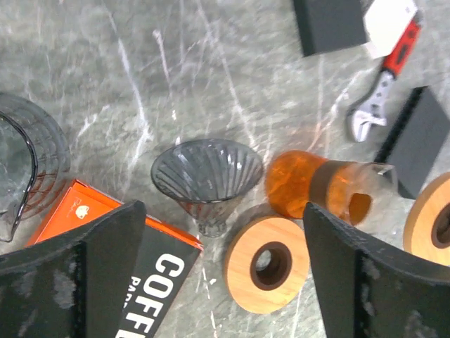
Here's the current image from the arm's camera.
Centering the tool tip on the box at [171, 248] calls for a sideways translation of 5.5 centimeters to the left.
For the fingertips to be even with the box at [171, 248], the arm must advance 4.2 centimeters.
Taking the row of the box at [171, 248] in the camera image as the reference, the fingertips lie above it.
